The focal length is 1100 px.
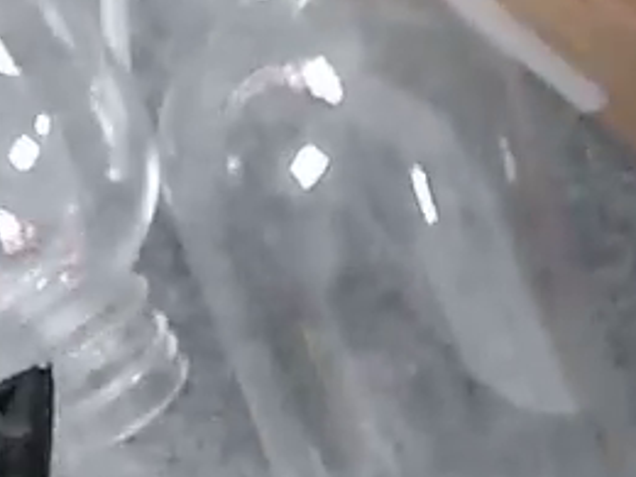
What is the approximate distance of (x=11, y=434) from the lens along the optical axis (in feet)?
0.378

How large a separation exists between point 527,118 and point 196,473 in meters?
0.065

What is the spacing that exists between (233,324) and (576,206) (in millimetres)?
48

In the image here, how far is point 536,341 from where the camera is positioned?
0.515 feet

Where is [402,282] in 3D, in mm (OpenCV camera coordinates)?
(11, 6, 151)

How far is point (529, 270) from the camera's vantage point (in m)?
0.154

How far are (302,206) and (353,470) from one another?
0.039 meters

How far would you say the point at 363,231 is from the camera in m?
0.149

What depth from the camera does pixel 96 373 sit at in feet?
0.480

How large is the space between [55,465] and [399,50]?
7.3cm

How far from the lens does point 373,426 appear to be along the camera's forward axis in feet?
0.511

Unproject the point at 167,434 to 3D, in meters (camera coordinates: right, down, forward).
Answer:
(-0.021, 0.027, 0.151)

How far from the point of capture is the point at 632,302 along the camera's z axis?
0.519 feet

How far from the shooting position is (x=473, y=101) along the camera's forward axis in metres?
0.147

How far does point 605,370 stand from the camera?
0.525 feet

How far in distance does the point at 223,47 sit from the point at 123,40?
1.3 centimetres

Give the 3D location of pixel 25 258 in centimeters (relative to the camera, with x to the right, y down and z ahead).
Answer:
(-3.8, 0.3, 14.1)
